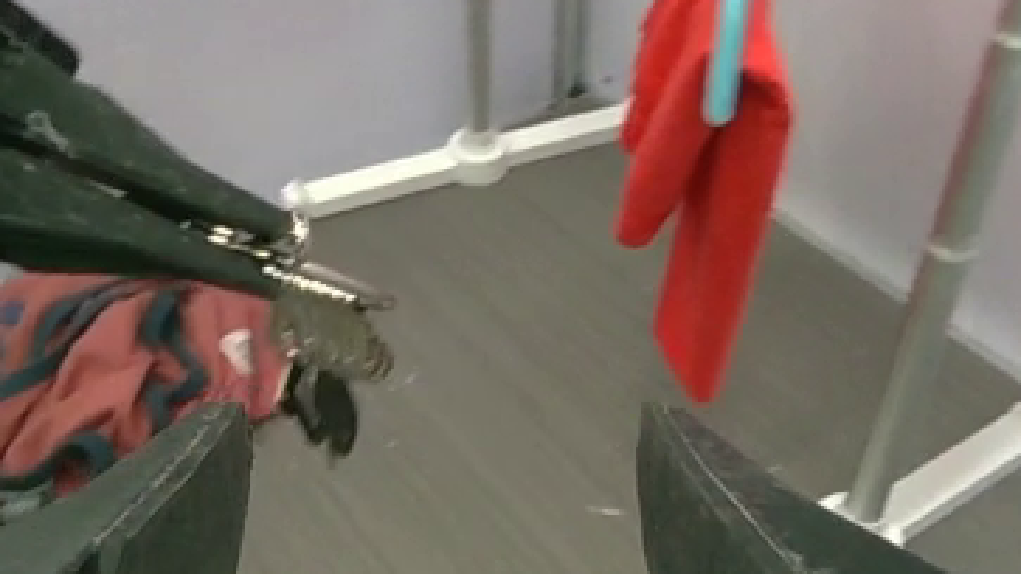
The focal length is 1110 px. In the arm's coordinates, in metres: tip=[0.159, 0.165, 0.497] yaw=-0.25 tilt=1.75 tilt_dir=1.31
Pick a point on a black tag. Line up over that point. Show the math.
Black tag: pixel (319, 403)
Where the gripper would land: below the picture
Error right in the picture ≈ -0.039 m
Error up in the picture ≈ 0.116 m
Picture right, in the arm's axes = (cos(yaw), sin(yaw)) = (cos(-0.25), sin(-0.25)) = (0.969, -0.247)
Picture up, in the arm's axes = (-sin(yaw), cos(yaw)) = (0.247, 0.969)
Move = error right × picture right + error up × picture up = -0.039 × (0.969, -0.247) + 0.116 × (0.247, 0.969) = (-0.009, 0.122) m
Target = tip + move = (0.159, 0.165) + (-0.009, 0.122) = (0.150, 0.287) m
Distance to move = √((-0.009)² + 0.122²) = 0.122 m
Already lined up (within 0.02 m)? 0.122 ≥ 0.02, so no
